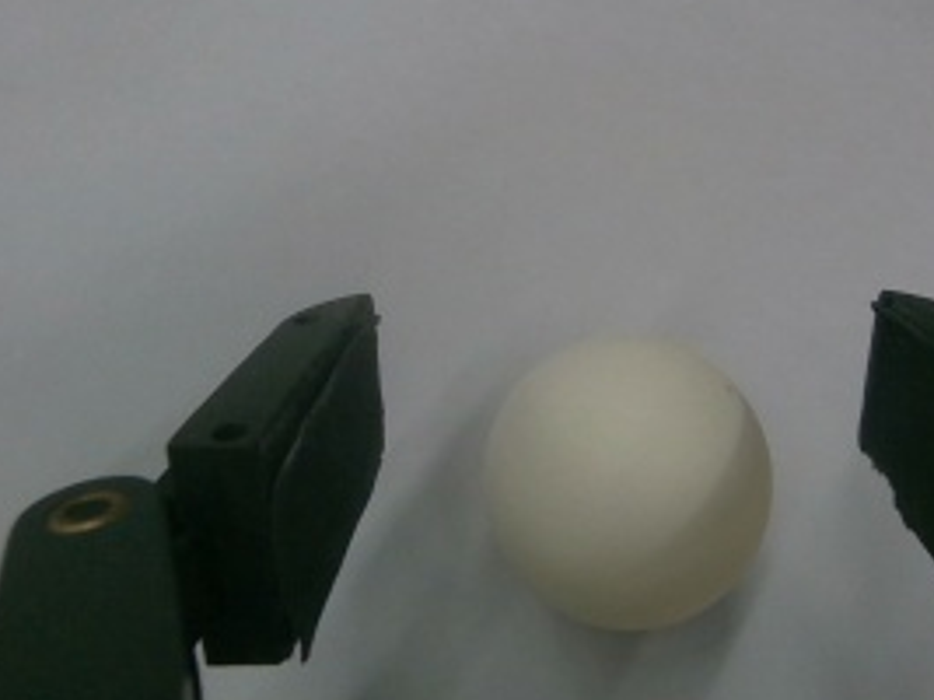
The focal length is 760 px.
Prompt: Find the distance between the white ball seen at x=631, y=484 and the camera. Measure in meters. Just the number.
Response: 0.094

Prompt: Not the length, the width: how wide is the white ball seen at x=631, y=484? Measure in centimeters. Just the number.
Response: 3.9

